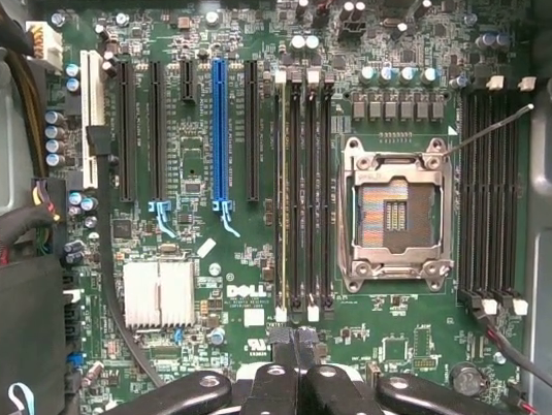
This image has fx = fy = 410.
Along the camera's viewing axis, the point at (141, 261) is 27.1 centimeters out.
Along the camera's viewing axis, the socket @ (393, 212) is 27.5 centimeters out.
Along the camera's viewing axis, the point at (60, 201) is 25.7 centimeters out.
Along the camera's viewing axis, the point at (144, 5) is 26.7 centimeters out.
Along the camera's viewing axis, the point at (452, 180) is 27.8 centimeters out.
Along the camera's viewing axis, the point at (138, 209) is 27.0 centimeters out.
